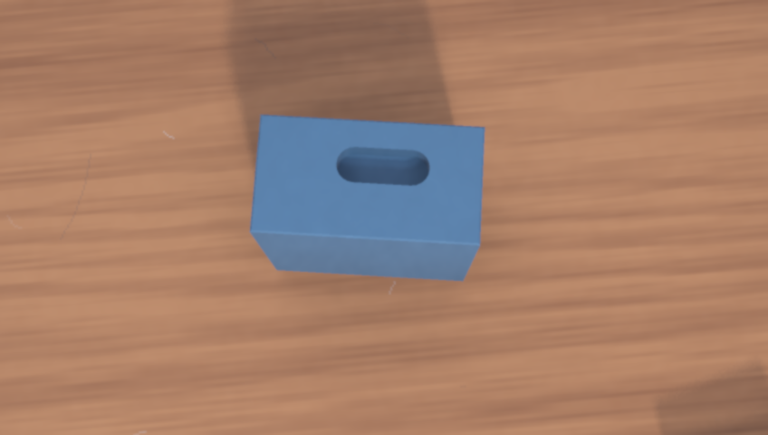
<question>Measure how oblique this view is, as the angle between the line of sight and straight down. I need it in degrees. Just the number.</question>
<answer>12</answer>
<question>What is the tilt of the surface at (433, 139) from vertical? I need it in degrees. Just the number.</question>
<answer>90</answer>
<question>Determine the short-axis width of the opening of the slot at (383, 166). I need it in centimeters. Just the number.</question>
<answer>1</answer>
